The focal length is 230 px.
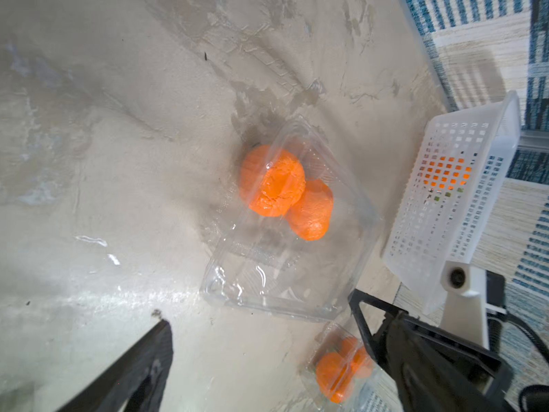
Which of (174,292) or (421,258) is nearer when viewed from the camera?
(174,292)

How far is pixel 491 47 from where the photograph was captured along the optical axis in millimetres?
335

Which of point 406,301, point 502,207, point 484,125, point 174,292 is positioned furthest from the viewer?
point 406,301

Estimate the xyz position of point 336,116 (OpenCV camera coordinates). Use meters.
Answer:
(0.070, -0.096, 0.259)

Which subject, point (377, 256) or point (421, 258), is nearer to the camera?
point (421, 258)

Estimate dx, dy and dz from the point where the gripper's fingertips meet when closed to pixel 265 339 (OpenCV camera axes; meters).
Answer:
(-0.015, 0.114, 0.209)

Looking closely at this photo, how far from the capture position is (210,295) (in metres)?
0.227

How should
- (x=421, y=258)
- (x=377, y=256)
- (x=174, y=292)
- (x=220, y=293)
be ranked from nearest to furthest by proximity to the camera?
(x=174, y=292)
(x=220, y=293)
(x=421, y=258)
(x=377, y=256)

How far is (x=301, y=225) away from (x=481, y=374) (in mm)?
184

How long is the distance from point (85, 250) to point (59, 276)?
1.9 centimetres

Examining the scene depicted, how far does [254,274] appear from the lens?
256 mm

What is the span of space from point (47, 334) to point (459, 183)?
1.616ft

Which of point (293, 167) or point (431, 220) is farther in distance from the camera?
point (431, 220)

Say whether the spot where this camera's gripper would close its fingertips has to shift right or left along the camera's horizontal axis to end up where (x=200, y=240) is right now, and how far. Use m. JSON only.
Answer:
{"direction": "left", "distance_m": 0.067}

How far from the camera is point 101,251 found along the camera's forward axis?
0.158 metres

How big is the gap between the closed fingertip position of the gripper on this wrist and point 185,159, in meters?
0.131

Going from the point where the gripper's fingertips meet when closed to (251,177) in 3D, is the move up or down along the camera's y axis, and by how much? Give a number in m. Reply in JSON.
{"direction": "up", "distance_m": 0.070}

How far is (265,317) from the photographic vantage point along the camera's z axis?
29.2 cm

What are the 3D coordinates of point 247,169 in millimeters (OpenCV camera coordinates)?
(-22, -28, 190)

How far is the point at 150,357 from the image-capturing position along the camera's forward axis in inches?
3.14

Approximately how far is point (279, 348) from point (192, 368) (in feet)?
0.435

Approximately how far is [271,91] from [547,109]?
566 mm

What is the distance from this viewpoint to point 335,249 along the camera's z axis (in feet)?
1.131

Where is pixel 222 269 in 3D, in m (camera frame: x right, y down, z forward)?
(-0.051, 0.057, 0.227)

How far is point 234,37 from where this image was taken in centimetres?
16.8

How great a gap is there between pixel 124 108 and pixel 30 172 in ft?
0.187

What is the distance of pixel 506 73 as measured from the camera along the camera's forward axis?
0.371 meters
